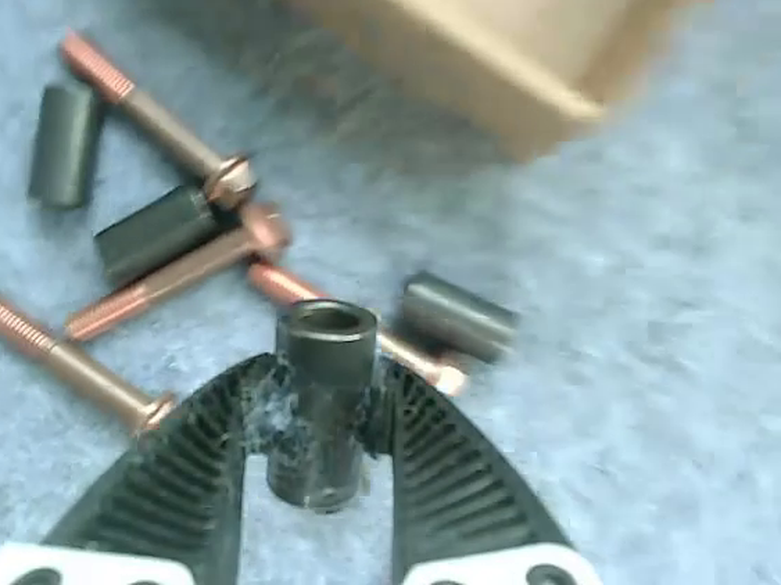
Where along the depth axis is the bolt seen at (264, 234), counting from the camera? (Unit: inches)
7.2 inches
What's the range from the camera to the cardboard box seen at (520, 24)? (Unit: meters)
0.194 meters
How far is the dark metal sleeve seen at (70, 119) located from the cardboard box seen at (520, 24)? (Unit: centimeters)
13.9 centimeters
